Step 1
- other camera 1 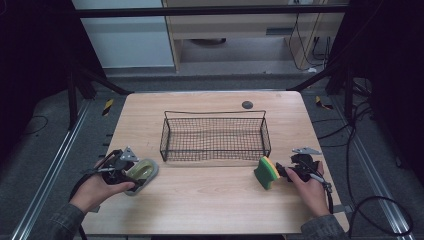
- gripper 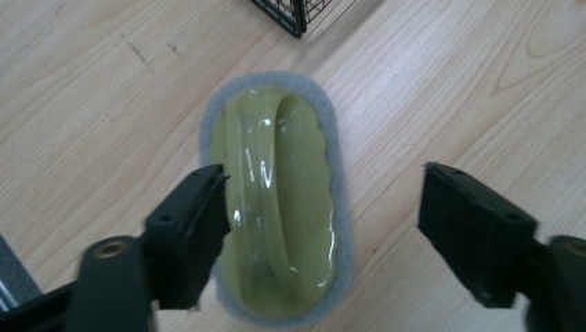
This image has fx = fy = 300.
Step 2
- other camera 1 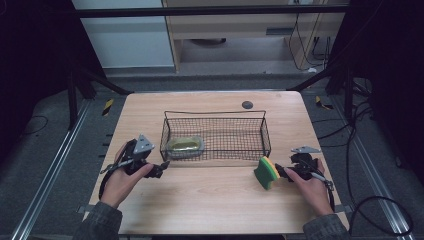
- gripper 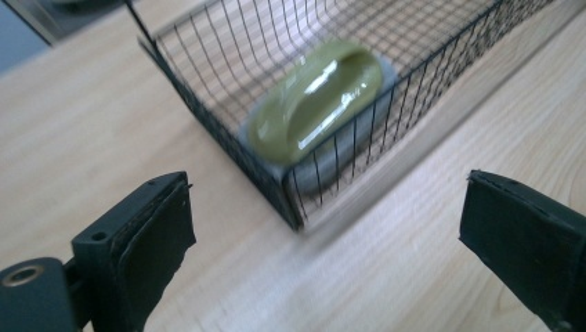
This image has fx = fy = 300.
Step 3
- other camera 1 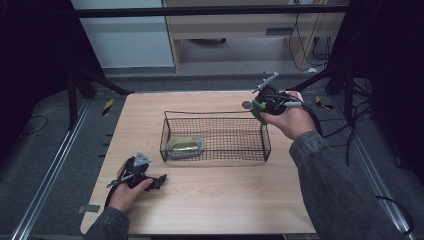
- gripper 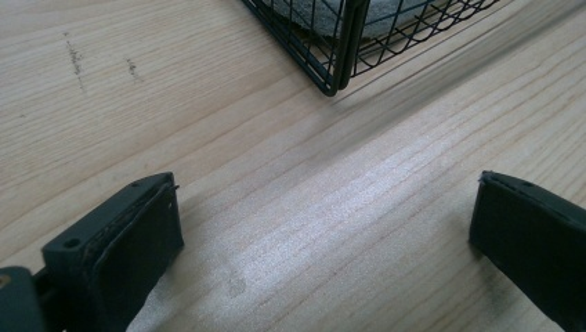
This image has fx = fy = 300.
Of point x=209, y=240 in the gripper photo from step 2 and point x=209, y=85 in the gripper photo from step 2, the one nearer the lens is point x=209, y=240 in the gripper photo from step 2.
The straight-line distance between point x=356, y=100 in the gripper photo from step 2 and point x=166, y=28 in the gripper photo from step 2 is 255 millimeters.
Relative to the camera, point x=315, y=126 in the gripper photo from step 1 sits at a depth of 153 millimeters.
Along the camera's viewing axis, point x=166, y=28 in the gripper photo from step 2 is 338 millimeters out.
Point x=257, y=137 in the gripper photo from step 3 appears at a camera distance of 113 millimeters.
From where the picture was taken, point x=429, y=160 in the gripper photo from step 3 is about 108 millimeters away.
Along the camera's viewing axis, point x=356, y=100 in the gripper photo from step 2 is 204 millimeters out.
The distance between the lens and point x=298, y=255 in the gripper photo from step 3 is 94 millimeters.
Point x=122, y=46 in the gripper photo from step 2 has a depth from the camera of 334 millimeters.
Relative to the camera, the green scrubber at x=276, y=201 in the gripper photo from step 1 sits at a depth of 131 millimeters.
